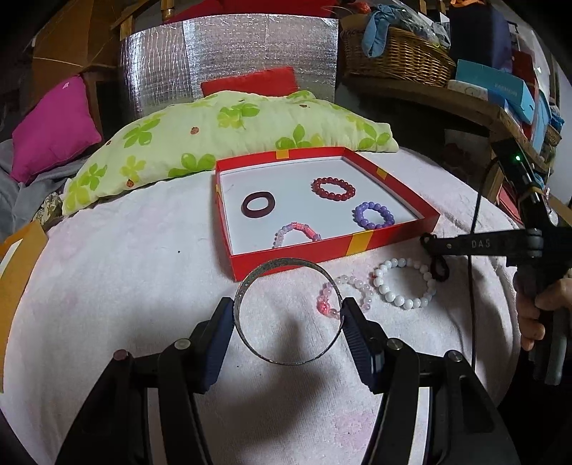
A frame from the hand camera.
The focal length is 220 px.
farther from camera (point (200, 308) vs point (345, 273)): point (345, 273)
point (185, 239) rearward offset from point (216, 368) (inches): 6.6
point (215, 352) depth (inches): 3.2
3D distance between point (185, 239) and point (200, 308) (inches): 4.1
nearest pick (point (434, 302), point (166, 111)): point (434, 302)
